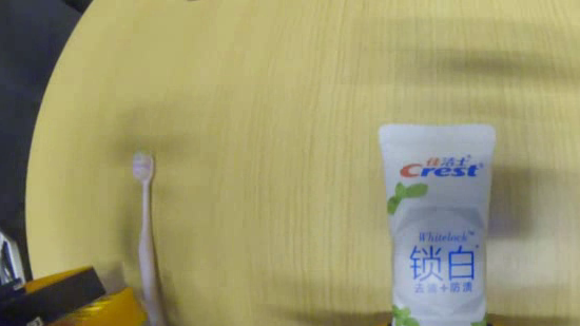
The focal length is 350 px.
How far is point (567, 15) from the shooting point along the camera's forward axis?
119 mm

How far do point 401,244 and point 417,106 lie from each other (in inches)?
3.16

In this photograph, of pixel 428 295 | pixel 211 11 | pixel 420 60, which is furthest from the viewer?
pixel 211 11

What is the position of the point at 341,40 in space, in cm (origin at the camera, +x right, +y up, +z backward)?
(2.4, 7.8, -18.1)

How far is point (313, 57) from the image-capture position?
0.187 m

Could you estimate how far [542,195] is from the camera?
0.364 ft

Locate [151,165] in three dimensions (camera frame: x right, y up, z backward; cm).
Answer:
(-10.6, 0.0, -23.8)

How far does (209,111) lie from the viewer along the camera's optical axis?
21.8 centimetres

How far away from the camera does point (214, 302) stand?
187 mm

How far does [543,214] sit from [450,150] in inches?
2.25

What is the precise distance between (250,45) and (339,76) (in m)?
0.078

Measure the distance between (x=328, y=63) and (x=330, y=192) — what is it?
0.262 ft

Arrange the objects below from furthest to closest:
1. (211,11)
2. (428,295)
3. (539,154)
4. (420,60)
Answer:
(211,11), (420,60), (539,154), (428,295)

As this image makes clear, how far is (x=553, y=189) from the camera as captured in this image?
109 mm

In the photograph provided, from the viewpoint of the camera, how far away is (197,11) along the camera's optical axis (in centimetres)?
26.9

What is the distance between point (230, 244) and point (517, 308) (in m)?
0.152

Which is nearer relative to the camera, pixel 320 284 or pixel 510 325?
pixel 510 325

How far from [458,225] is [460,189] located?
1.4 cm

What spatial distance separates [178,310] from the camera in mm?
204

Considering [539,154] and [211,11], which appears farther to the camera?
[211,11]

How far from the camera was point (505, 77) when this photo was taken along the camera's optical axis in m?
0.130

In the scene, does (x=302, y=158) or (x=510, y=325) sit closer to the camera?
(x=510, y=325)

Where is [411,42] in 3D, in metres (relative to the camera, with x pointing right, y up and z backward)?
(0.058, 0.073, -0.159)
